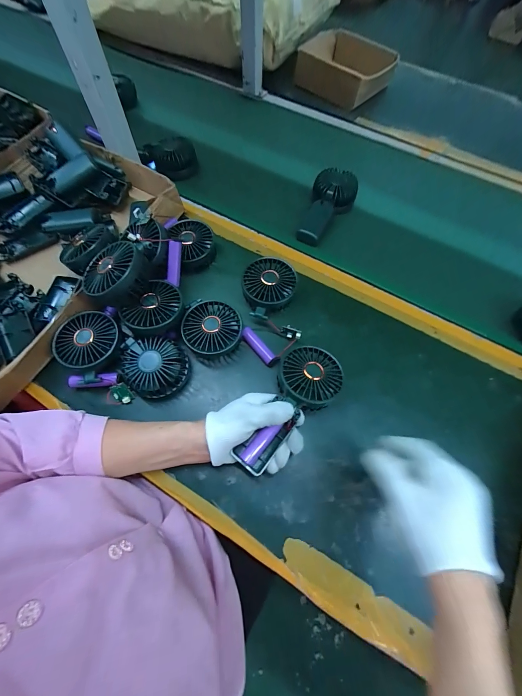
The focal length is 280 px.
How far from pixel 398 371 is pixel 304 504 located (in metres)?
0.23

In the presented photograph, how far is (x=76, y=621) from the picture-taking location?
7.42 inches

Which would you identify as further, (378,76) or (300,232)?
(378,76)

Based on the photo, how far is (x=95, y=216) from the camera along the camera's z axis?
499mm

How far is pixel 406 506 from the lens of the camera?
25.0cm

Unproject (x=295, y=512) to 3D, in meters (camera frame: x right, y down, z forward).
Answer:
(0.044, 0.206, 0.349)

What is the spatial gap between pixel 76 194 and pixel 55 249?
0.10 meters

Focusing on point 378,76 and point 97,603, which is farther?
point 378,76

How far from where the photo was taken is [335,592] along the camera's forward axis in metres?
0.32

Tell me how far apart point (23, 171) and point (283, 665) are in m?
1.35

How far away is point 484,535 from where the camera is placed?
22.4cm

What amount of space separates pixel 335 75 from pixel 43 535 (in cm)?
102.7

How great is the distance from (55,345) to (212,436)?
261 millimetres

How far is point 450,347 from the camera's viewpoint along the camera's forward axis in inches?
17.33

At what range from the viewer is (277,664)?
31.58 inches

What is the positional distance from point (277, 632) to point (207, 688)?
0.88m

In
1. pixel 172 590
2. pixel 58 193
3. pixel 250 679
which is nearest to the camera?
pixel 172 590

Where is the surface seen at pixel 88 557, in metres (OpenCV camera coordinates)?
(-0.134, 0.163, 0.217)

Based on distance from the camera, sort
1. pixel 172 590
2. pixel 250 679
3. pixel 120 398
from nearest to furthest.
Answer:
1. pixel 172 590
2. pixel 120 398
3. pixel 250 679

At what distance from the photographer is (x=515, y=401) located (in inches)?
15.97

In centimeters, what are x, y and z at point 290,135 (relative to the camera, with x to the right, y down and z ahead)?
(7.9, -57.2, 75.3)

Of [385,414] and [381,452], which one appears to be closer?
[381,452]

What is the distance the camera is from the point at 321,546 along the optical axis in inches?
13.27
